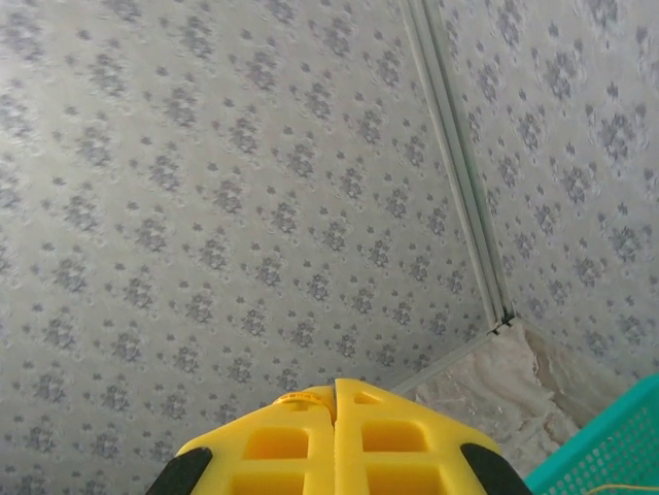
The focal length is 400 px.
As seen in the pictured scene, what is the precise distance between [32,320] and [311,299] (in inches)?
15.21

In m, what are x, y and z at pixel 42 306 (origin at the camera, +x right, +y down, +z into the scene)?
(-0.382, 0.078, 0.528)

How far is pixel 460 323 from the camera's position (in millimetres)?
775

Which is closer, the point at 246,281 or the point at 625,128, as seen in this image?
the point at 625,128

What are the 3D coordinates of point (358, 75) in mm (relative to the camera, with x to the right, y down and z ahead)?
(40, -245, 570)

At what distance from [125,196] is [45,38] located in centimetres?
19.1

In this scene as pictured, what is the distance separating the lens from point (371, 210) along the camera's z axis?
64.0cm

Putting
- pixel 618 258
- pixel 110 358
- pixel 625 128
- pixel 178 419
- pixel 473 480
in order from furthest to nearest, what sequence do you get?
pixel 178 419, pixel 110 358, pixel 618 258, pixel 625 128, pixel 473 480

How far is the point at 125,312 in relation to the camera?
0.565m

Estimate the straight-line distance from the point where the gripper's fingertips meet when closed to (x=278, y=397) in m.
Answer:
0.643

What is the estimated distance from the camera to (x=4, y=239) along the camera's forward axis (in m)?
0.493

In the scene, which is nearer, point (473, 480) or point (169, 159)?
point (473, 480)

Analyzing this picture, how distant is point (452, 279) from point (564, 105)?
14.49 inches

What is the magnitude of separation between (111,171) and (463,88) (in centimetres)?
49.4

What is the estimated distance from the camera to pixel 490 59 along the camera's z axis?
0.505 meters

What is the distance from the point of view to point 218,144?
0.539 metres

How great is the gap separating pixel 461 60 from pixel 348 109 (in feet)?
0.556

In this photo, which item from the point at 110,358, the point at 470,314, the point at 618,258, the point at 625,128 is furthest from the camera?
the point at 470,314

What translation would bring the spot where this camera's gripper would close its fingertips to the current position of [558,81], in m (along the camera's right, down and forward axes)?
(0.245, -0.215, 0.337)

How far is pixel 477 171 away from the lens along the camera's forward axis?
25.45 inches

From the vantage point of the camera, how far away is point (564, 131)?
17.90 inches

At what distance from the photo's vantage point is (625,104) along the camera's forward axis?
1.234 feet

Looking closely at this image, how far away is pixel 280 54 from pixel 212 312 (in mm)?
379

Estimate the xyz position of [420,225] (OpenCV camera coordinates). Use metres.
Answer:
(0.151, -0.038, 0.678)

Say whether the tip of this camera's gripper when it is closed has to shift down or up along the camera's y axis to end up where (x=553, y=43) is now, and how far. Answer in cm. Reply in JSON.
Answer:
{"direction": "up", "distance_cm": 24.8}

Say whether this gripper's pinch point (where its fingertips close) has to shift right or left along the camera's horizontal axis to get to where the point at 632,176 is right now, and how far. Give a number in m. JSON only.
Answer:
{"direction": "right", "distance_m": 0.306}

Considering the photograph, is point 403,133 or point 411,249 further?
point 411,249
